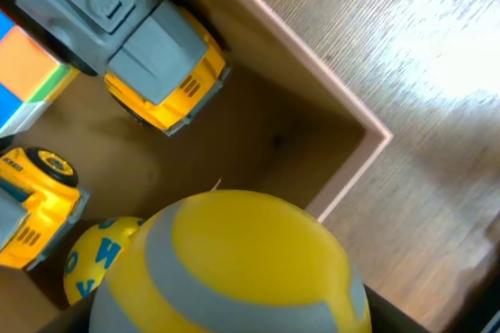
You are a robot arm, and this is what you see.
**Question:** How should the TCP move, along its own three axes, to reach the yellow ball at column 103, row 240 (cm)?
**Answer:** Go 6.7 cm to the left, 4.3 cm down and 8.4 cm forward.

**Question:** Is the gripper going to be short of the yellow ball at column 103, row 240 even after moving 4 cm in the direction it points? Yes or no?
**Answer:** yes

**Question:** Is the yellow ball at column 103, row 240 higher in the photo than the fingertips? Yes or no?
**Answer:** Yes.

